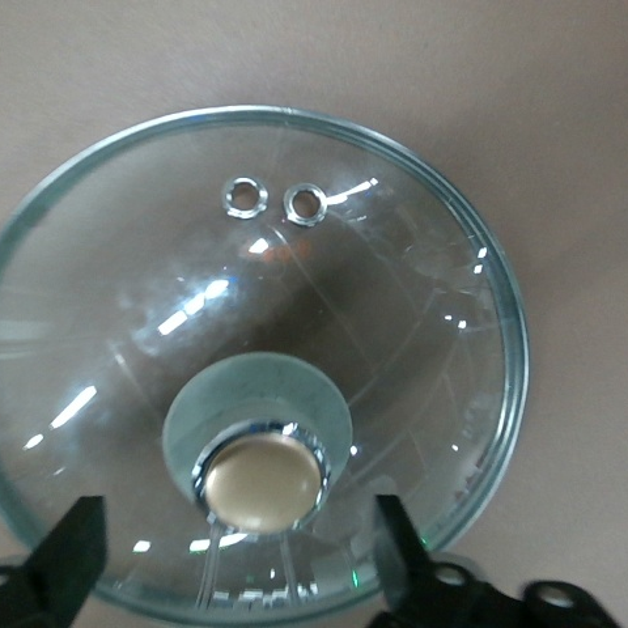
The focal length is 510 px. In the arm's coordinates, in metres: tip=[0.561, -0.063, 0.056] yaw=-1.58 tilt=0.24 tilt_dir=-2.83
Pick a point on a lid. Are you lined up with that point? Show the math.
Lid: at (244, 323)
Spot straight below the gripper: (240, 511)
Offset right in the image ≈ 0.004 m
Offset up in the image ≈ 0.044 m
Image right, in the arm's axes = (cos(yaw), sin(yaw)) = (cos(-1.58), sin(-1.58)) = (-0.009, -1.000)
Image up, in the arm's axes = (-sin(yaw), cos(yaw)) = (1.000, -0.009)
Move = offset right × image right + offset up × image up = 0.004 × (-0.009, -1.000) + 0.044 × (1.000, -0.009) = (0.044, -0.004) m
Goal = tip + move = (0.561, -0.063) + (0.044, -0.004) = (0.605, -0.067) m
Distance to move = √(0.044² + (-0.004)²) = 0.044 m
Lined up (within 0.02 m)? 0.044 ≥ 0.02, so no
